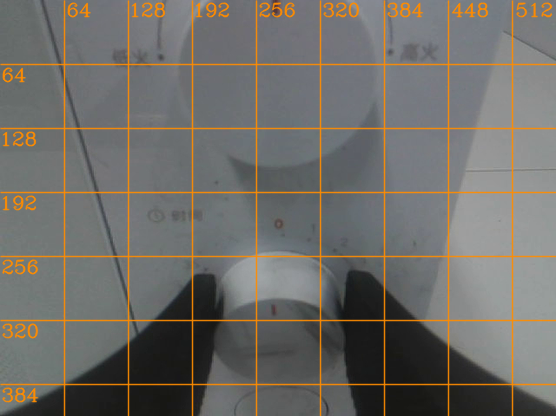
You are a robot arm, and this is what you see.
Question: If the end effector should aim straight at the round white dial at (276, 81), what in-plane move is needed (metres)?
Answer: 0.001 to the left; 0.063 up

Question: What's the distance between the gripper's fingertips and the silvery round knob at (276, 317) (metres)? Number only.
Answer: 0.007

